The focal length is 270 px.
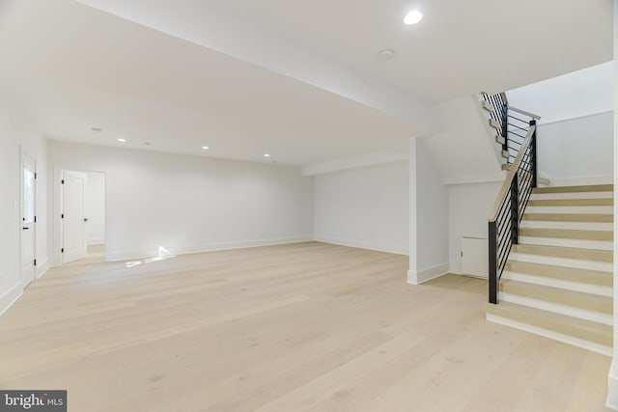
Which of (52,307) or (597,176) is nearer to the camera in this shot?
(52,307)

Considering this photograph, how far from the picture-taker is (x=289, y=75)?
7.59ft

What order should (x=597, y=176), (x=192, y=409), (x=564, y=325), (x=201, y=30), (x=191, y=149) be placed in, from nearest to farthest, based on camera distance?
(x=192, y=409), (x=201, y=30), (x=564, y=325), (x=597, y=176), (x=191, y=149)

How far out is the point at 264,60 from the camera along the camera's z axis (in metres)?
2.16

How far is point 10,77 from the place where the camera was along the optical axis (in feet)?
8.82

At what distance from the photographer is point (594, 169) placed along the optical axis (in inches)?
173

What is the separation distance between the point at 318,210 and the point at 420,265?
5.19 meters

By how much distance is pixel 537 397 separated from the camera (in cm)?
171

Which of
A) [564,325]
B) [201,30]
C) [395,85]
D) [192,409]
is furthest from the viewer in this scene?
[395,85]

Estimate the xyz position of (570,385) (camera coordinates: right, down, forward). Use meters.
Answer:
(1.77, 1.22, 1.82)

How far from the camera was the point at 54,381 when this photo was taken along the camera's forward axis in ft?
6.07

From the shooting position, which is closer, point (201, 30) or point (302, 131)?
point (201, 30)

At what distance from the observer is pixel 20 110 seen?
3645 millimetres

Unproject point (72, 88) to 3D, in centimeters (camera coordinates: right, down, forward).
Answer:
(-262, -131, 298)

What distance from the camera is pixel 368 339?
8.09ft

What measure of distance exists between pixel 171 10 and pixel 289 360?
2.65m

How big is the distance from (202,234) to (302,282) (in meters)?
3.95

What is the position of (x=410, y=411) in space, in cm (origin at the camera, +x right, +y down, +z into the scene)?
(60, 121, 158)

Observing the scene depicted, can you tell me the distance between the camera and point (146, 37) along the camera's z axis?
69.8 inches

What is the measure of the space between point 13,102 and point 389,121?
4.79 meters

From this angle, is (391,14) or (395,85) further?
(395,85)

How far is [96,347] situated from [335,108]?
3238 millimetres

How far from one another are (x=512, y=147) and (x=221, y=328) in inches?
224
